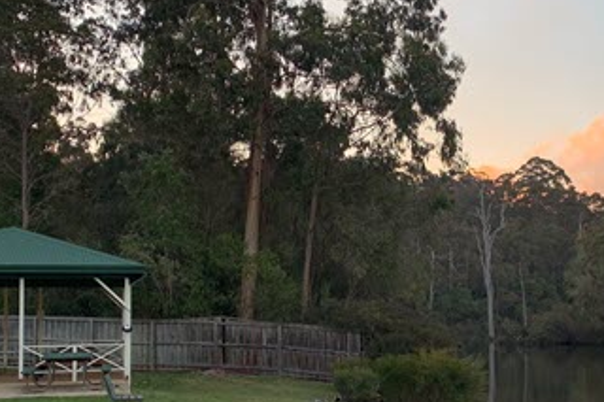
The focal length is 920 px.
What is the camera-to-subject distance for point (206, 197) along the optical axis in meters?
31.6

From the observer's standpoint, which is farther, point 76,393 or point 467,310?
point 467,310

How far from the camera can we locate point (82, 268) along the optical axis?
17971mm

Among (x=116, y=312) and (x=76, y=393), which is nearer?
(x=76, y=393)

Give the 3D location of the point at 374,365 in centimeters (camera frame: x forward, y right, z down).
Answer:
(2095, 167, 378)

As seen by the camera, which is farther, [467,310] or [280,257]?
[467,310]

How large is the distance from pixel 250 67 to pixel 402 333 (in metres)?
9.20

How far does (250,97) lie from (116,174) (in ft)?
25.9

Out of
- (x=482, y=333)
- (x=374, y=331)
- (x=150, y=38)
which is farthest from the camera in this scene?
(x=482, y=333)

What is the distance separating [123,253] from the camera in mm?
27103

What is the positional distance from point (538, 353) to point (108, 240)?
36034 mm

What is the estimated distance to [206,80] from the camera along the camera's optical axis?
27239 mm

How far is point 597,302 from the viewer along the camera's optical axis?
62201 millimetres

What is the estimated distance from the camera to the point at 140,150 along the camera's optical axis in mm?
30824

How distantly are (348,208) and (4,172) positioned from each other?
11749 mm

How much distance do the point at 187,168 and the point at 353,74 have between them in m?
6.44

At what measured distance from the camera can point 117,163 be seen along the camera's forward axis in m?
33.1

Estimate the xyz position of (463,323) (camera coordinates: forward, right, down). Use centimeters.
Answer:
(6736, 1201, 916)

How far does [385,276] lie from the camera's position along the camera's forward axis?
31.1 m

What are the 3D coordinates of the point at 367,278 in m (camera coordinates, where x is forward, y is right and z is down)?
(31.02, 2.21, 2.63)

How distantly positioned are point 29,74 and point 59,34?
5.52ft

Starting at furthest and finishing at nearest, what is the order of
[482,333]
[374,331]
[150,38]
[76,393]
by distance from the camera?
[482,333] → [150,38] → [374,331] → [76,393]

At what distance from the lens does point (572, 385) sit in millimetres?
36237
